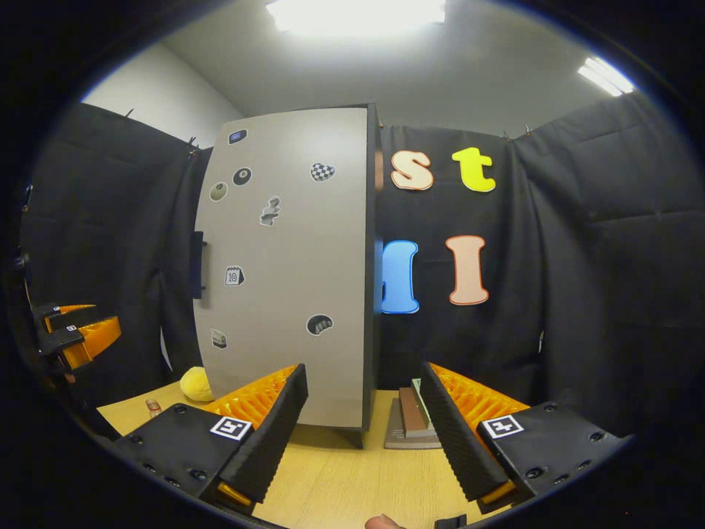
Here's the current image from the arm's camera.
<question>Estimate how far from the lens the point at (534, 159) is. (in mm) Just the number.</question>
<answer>772</answer>
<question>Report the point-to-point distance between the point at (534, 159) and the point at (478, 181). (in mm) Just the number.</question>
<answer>344</answer>
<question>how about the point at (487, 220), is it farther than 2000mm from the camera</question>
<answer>no</answer>
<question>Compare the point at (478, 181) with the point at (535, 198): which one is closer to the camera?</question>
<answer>point at (535, 198)</answer>
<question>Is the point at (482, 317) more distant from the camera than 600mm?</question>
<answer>yes</answer>
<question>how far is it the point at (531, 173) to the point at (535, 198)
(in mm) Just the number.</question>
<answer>153</answer>
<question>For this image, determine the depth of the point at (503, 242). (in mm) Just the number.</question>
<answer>879</answer>
